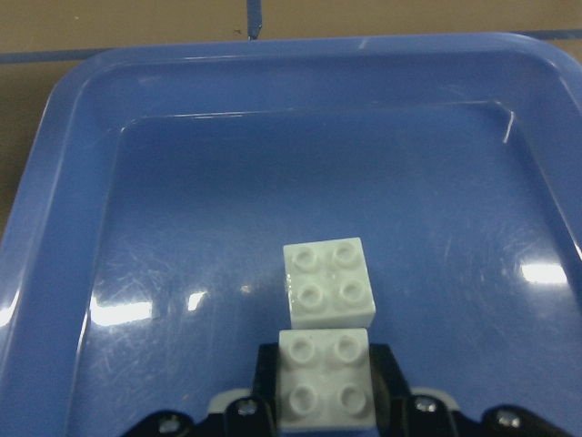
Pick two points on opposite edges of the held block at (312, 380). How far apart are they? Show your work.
Real size ≈ 3.0 cm
Opposite edges: (276, 382), (370, 378)
Size in the image = √((370 - 276)² + (382 - 378)²) = 94 px
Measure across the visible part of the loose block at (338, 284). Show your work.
Real size ≈ 3.2 cm
Opposite edges: (286, 291), (370, 281)
Size in the image = √((370 - 286)² + (291 - 281)²) = 85 px
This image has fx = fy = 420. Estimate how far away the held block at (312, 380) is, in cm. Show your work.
Distance from the camera = focal length · real size / size in the image = 420 · 3.0 / 94 = 13.4 cm
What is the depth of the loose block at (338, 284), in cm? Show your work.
Distance from the camera = focal length · real size / size in the image = 420 · 3.2 / 85 = 15.8 cm
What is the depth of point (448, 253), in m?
0.191
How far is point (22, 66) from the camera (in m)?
0.261
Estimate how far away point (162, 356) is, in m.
0.167
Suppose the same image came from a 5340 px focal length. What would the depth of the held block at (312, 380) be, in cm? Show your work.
Distance from the camera = focal length · real size / size in the image = 5340 · 3.0 / 94 = 170.4 cm
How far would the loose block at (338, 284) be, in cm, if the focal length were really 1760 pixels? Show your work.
Distance from the camera = focal length · real size / size in the image = 1760 · 3.2 / 85 = 66.3 cm
